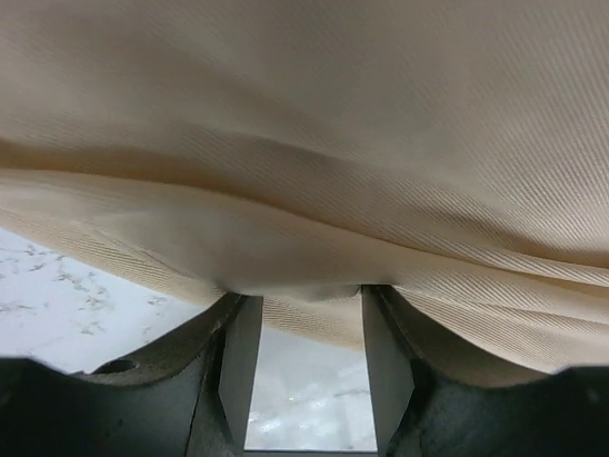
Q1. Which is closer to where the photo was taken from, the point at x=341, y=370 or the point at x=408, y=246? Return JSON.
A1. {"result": "point at x=408, y=246"}

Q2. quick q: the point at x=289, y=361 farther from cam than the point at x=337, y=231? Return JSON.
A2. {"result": true}

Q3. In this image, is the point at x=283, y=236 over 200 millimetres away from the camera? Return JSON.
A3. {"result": false}

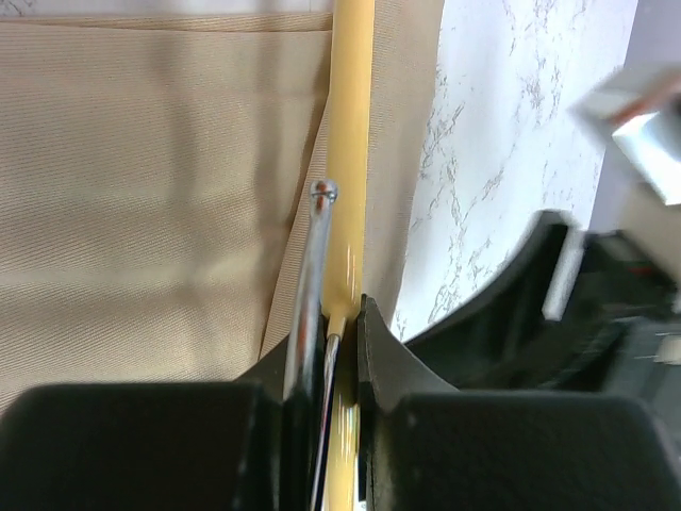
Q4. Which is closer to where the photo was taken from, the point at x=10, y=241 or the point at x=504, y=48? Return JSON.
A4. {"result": "point at x=10, y=241"}

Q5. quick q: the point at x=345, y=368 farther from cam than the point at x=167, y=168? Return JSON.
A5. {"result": false}

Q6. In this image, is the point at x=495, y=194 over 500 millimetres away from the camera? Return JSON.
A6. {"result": false}

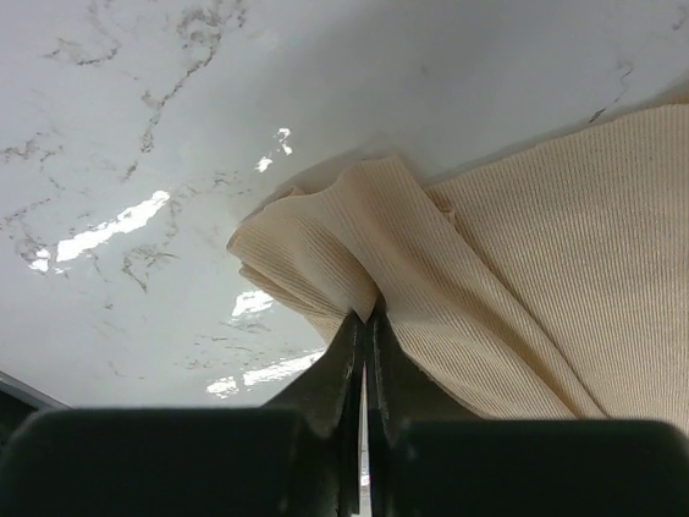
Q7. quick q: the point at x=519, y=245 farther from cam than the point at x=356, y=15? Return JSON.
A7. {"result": true}

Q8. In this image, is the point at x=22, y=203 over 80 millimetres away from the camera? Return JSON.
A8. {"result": true}

